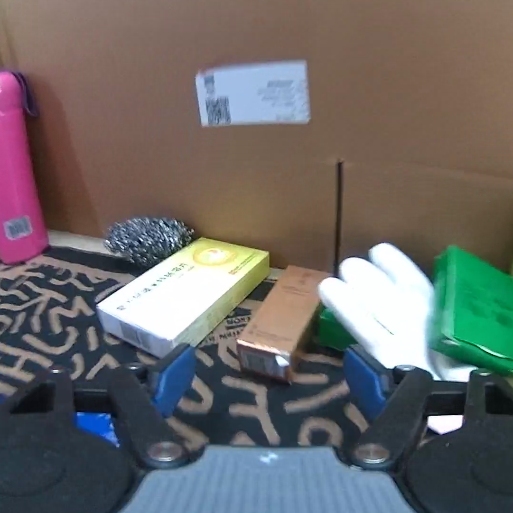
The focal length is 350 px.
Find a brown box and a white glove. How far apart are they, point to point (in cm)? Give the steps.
Brown box: pixel (281, 322), depth: about 19.0 cm
White glove: pixel (386, 308), depth: about 18.1 cm
Gap in the image plane: about 5.6 cm
Depth gap = 19.0 - 18.1 = 0.9 cm
Total distance = sqrt(gap in the image plane^2 + depth gap^2) = sqrt(5.6^2 + 0.9^2) = 5.7 cm
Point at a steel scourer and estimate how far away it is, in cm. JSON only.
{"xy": [148, 239], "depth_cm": 27.0}
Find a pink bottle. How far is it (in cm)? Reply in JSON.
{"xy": [6, 165], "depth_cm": 25.9}
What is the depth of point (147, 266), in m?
0.28
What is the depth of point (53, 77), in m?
0.25
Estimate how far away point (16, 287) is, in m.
0.26
